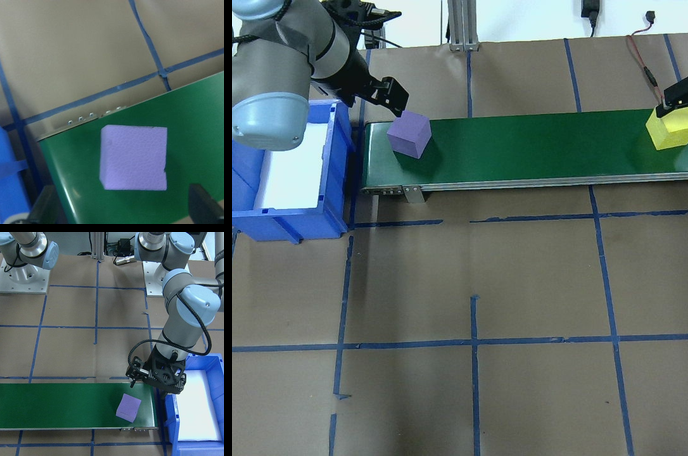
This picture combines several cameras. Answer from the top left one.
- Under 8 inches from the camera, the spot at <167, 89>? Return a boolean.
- False
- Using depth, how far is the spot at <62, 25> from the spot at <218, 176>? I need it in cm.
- Straight-line distance, the spot at <62, 25> to the spot at <218, 176>: 31.8 centimetres.
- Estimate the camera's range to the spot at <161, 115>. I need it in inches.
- The spot at <161, 115> sits 10.9 inches from the camera.
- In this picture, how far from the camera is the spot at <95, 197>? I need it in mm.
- The spot at <95, 197> lies at roughly 253 millimetres from the camera.
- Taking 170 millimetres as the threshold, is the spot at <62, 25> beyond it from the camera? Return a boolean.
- True
